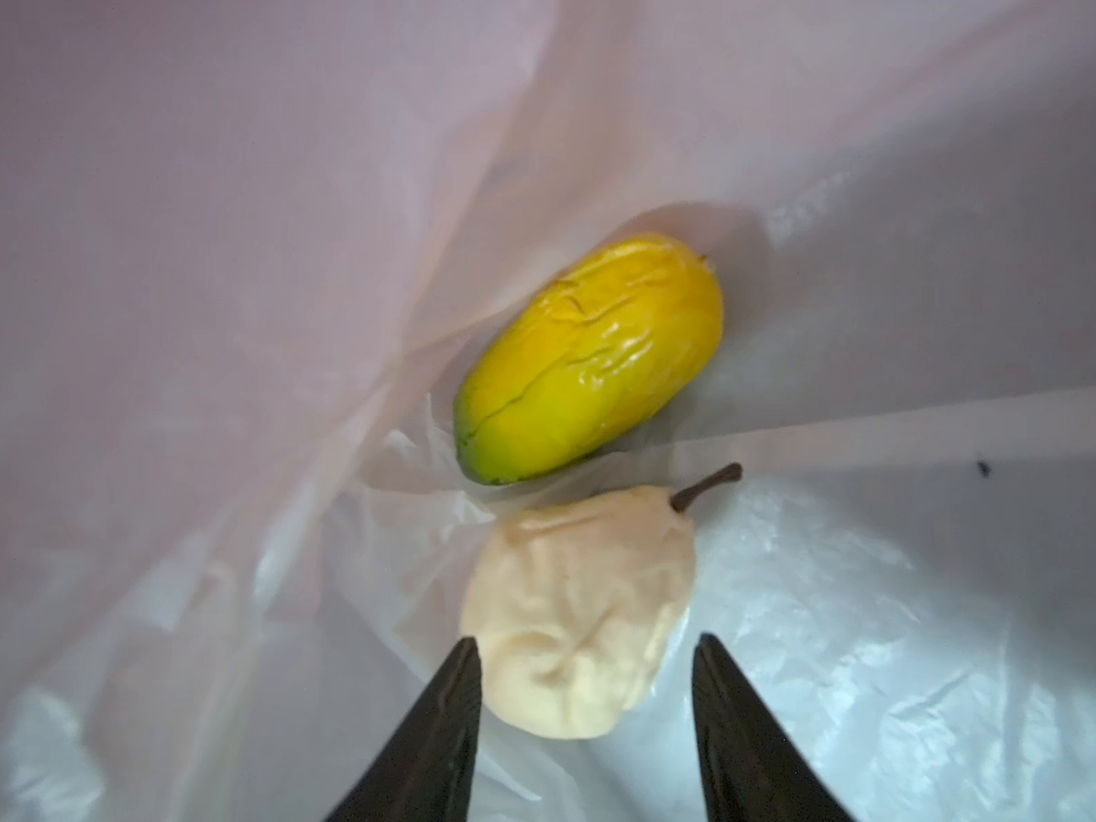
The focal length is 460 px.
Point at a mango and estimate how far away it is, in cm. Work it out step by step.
Position in the image: (609, 340)
Endpoints: (531, 300), (633, 426)
Size in pixels = √((633 - 531)² + (426 - 300)²) = 162 px
Physical size ≈ 4.8 cm
Distance = focal length × physical size / size in pixels = 460 × 4.8 / 162 = 13.6 cm
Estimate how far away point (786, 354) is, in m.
0.137
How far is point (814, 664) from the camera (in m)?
0.136
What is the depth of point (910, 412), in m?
0.119
